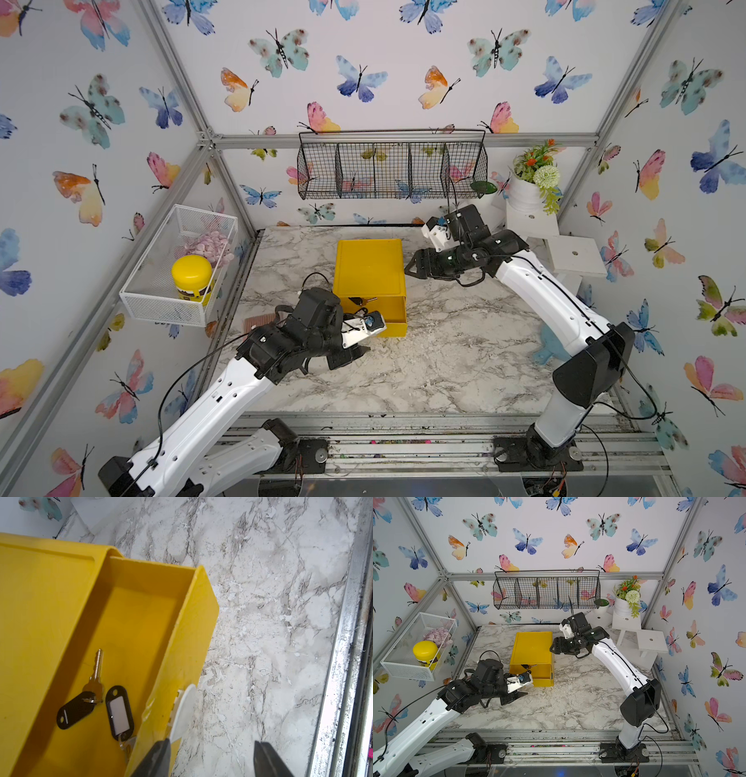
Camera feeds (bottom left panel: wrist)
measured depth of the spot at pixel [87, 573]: 16.2 cm
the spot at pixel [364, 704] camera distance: 24.2 cm
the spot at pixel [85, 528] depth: 55.2 cm
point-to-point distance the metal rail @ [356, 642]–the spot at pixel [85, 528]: 65.6 cm
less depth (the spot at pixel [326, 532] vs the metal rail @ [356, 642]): the metal rail @ [356, 642]
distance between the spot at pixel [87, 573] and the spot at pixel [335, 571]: 36.1 cm
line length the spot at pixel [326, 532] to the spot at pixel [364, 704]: 27.6 cm
